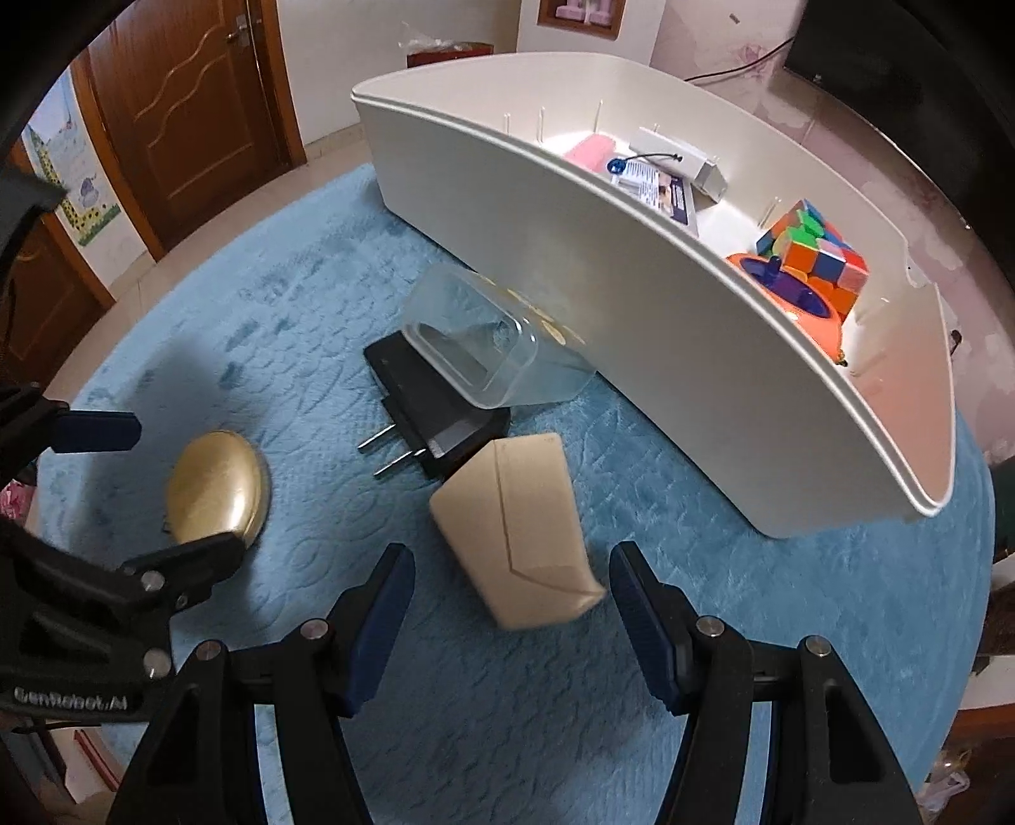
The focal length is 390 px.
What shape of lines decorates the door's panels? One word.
Wavy
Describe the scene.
A round table with a blue cover holds a large white bin, a clear plastic container, a black plug adapter, a beige block-like object and a round gold item. The bin has a few things in it, including a colourful puzzle cube. Black gripper fingers reach in from the bottom and left, and a brown wooden door is in the background.
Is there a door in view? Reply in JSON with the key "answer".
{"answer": "yes"}
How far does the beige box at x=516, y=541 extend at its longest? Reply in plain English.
The object referred to as the beige box at x=516, y=541 is roughly 2.2 inches long.
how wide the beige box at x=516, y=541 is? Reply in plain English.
The beige box at x=516, y=541 has a width of 1.4 inches.
